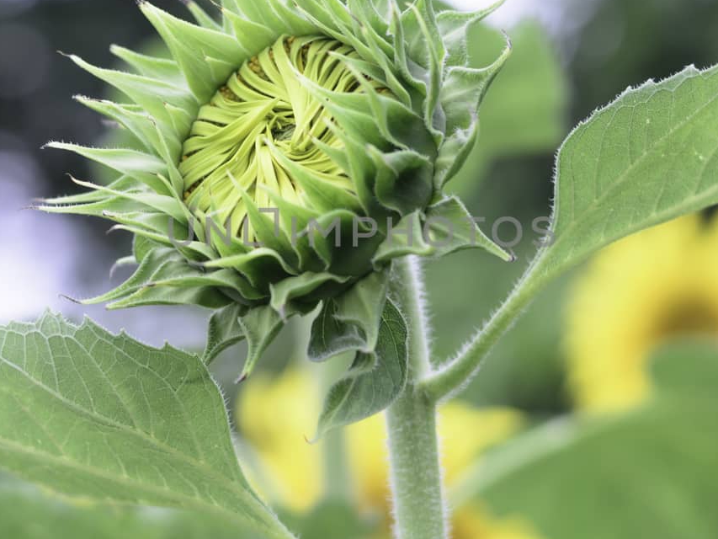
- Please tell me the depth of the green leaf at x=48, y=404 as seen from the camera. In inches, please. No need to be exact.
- I'd say 14 in.
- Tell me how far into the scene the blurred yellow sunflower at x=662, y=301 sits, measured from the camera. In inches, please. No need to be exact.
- Close to 41 in.
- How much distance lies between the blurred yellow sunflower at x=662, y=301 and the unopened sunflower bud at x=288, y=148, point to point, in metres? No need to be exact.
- Looks like 0.73 m.
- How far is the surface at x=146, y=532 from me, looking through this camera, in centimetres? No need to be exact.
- 48 cm.
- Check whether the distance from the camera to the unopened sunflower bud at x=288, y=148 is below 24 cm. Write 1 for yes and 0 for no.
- 0
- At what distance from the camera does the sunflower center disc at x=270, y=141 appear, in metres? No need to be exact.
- About 0.34 m from the camera.
